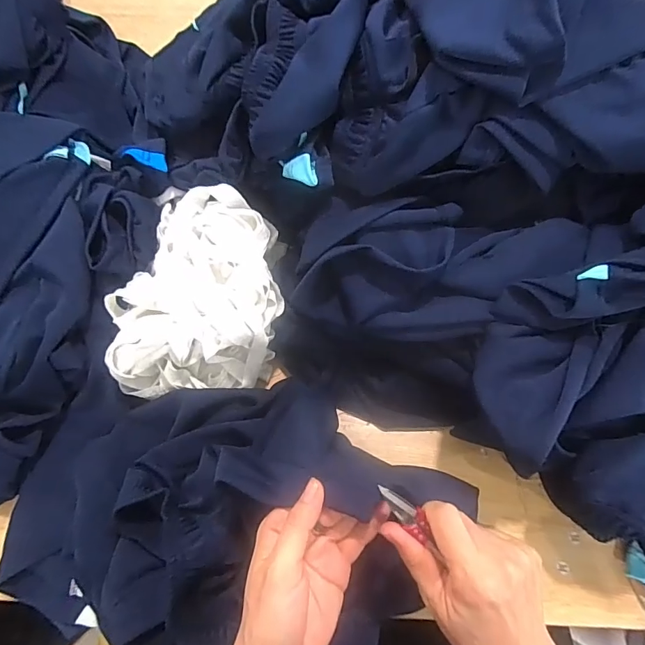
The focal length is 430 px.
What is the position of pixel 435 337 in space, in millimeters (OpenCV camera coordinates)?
(106, 14, 401)

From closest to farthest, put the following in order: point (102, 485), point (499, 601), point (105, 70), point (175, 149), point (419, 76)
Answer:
point (499, 601) → point (419, 76) → point (102, 485) → point (175, 149) → point (105, 70)

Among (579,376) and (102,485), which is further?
(102,485)

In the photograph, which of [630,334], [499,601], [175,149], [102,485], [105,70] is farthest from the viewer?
[105,70]

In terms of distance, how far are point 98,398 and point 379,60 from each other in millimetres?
435

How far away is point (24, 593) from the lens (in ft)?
1.358

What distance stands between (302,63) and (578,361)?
338mm

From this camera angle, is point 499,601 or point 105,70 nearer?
point 499,601

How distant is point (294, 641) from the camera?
25.8 cm

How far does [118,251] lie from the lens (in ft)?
1.474

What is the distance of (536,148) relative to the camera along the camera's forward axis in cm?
37.0

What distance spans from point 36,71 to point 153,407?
0.488 m

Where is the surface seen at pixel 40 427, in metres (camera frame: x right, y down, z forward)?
(-0.288, 0.107, 0.439)

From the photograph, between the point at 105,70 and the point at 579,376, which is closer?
the point at 579,376

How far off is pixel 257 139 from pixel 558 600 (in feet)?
1.695

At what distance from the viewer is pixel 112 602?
378 mm

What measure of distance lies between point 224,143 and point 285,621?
423mm

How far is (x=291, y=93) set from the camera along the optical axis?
372 mm

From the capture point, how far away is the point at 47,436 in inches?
17.56

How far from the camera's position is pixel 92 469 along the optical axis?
405 mm

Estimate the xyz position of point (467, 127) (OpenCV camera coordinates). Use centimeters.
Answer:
(12.7, -17.0, 37.5)

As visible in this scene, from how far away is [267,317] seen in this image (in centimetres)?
43.0

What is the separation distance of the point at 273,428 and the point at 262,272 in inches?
6.20
